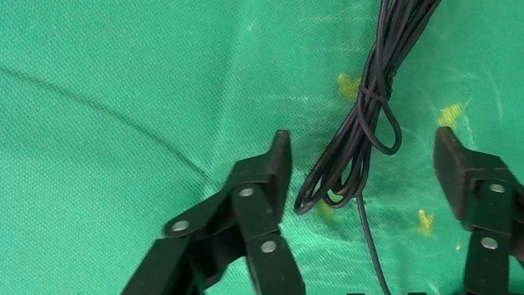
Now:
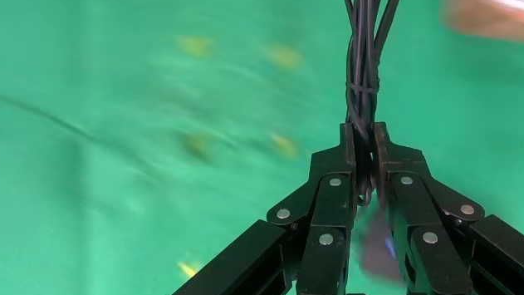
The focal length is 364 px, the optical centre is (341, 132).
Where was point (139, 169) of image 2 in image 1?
hidden
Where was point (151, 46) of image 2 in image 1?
[302, 84]
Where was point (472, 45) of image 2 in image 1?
out of view
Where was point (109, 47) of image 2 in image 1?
[254, 79]
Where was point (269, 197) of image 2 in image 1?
[393, 279]
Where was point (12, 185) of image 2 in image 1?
[118, 223]
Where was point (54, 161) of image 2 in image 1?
[167, 203]
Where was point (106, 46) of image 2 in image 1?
[252, 76]
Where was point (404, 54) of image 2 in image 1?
out of view
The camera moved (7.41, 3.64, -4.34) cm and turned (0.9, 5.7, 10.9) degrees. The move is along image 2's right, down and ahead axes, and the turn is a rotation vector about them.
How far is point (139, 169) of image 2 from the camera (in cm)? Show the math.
In image 1: hidden, so can't triangulate
Depth ≈ 22.2 cm
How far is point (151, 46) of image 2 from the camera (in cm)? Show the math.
In image 1: (302, 84)
Lens distortion: small
With the camera's turn undone = (302, 84) rotated by (-0.9, -5.7, -10.9) degrees = (257, 101)
Disparity in x = 257 - 151 = 106 px
Pixels from centre = 257 - 341 = -84 px
Depth = (focal length * move right - pixels from centre * move ahead) / disparity = (364 * 7.41 - (-84) * (-4.34)) / 106 = (2697.24 - 364.56) / 106 = 2332.68 / 106 = 22.0 cm
